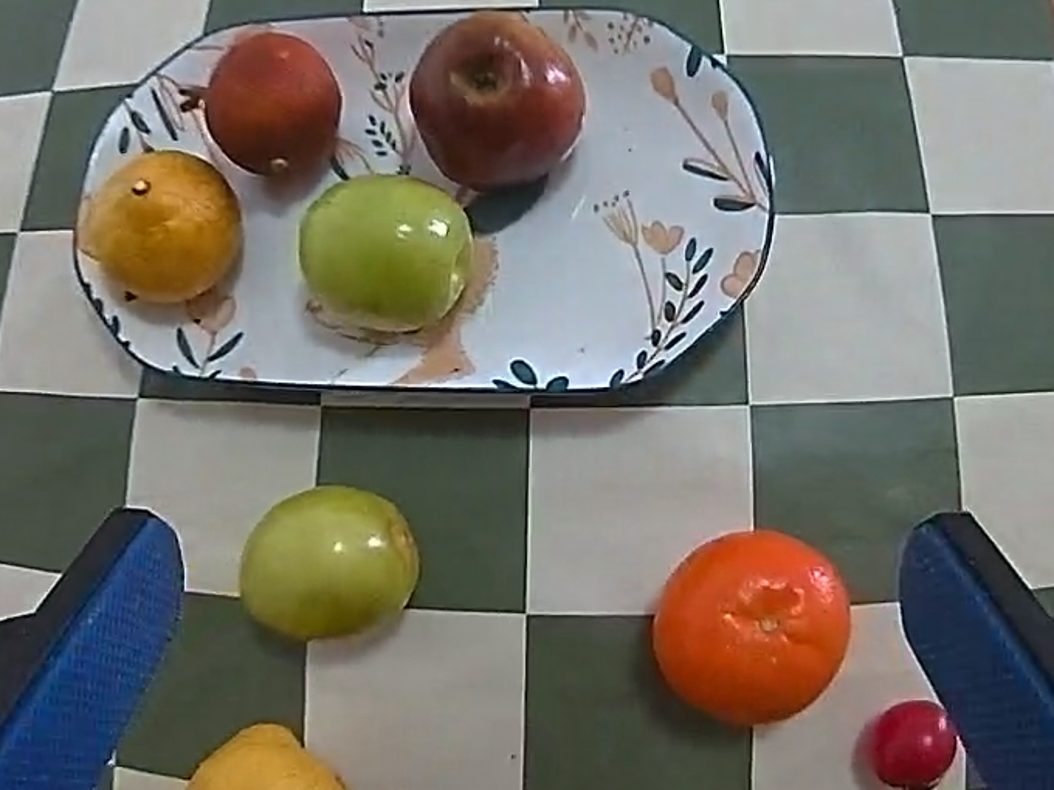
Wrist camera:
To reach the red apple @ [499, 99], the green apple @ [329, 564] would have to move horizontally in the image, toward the right.
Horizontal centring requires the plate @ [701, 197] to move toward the left.
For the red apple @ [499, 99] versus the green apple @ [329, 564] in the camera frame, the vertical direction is up.
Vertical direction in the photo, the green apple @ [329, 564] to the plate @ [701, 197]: up.
